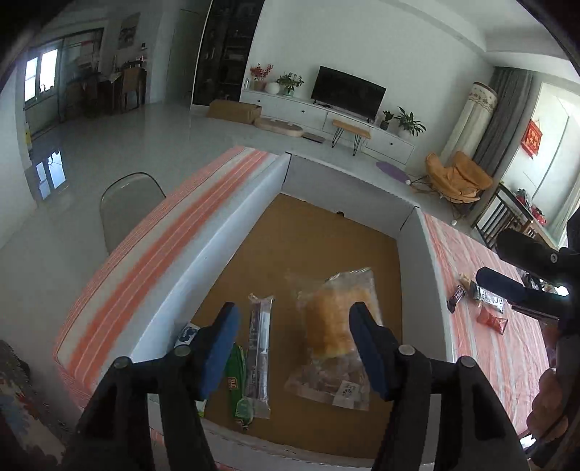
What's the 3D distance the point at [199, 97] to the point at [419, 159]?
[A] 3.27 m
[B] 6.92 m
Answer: [A]
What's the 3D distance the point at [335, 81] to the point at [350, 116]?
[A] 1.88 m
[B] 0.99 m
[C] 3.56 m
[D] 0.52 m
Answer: [D]
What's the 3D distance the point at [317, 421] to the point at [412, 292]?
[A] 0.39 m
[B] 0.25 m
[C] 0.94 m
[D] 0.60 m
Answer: [B]
